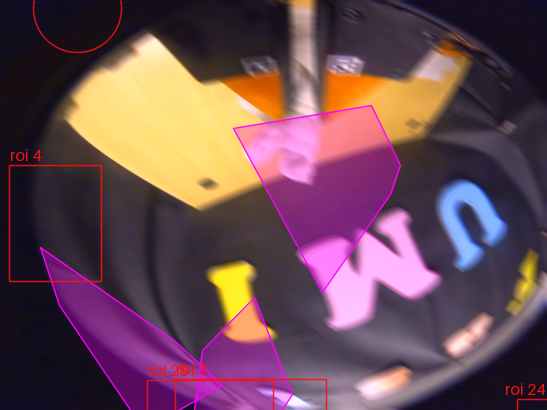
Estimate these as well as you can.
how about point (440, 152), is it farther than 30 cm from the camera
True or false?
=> true
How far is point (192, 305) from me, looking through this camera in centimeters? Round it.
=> about 51 cm
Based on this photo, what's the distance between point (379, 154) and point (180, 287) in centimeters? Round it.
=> about 97 cm
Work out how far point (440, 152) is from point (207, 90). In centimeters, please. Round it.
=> about 89 cm
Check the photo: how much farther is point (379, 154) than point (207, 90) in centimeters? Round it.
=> about 34 cm
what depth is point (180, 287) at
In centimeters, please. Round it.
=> about 55 cm
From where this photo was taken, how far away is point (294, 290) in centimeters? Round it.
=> about 46 cm
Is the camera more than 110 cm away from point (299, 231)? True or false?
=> false
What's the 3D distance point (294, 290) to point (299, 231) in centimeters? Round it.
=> about 21 cm
